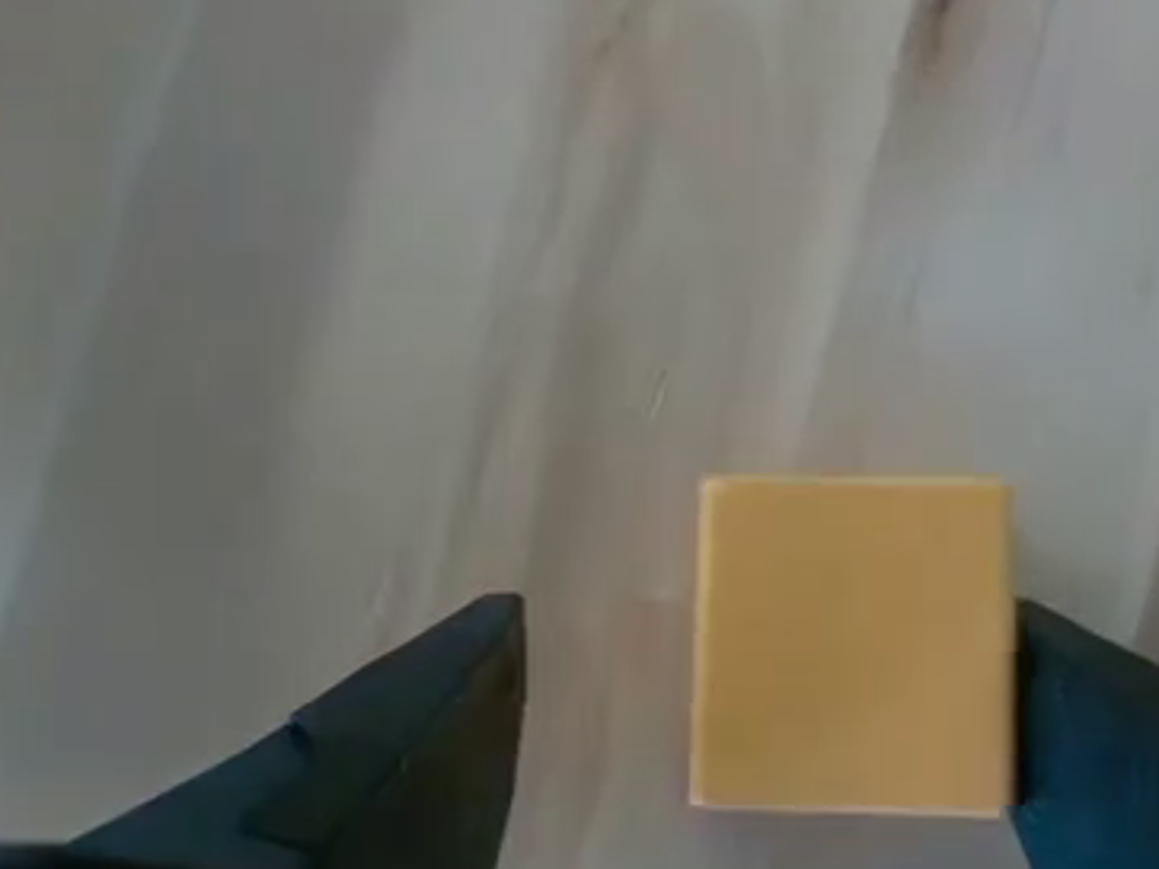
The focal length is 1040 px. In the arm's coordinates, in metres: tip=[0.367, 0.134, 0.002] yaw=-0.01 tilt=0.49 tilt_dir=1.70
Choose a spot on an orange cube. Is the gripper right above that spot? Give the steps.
Orange cube: at (854, 646)
Spot straight below the gripper: (770, 650)
Gap right in the picture ≈ 0.007 m
Gap up in the picture ≈ 0.001 m
Picture right, in the arm's axes = (cos(yaw), sin(yaw)) = (cos(-0.01), sin(-0.01)) = (1.000, -0.010)
Picture up, in the arm's axes = (-sin(yaw), cos(yaw)) = (0.010, 1.000)
Move = gap right × picture right + gap up × picture up = 0.007 × (1.000, -0.010) + 0.001 × (0.010, 1.000) = (0.007, 0.001) m
Target = tip + move = (0.367, 0.134) + (0.007, 0.001) = (0.374, 0.135) m
Length of the move = √(0.007² + 0.001²) = 0.007 m
Lined up (within 0.02 m)? 0.007 < 0.02, so yes
